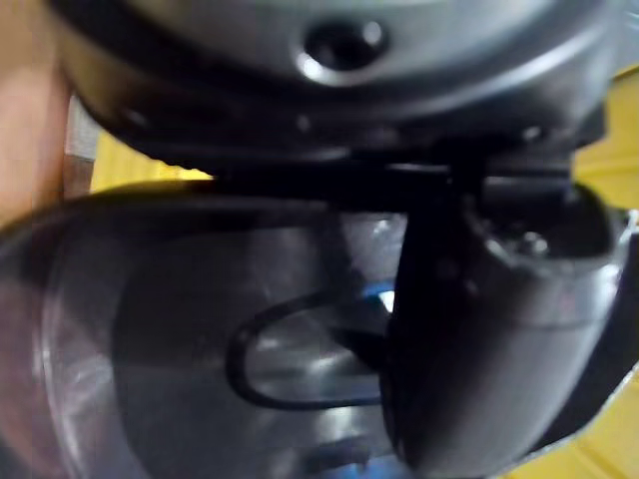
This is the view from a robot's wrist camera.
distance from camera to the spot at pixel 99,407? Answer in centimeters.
9.9
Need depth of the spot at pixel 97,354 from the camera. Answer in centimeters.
9.5
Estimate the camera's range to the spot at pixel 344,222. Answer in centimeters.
8.3
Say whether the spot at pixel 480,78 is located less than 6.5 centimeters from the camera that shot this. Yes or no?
Yes.
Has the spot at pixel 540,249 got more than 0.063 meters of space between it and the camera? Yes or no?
No.
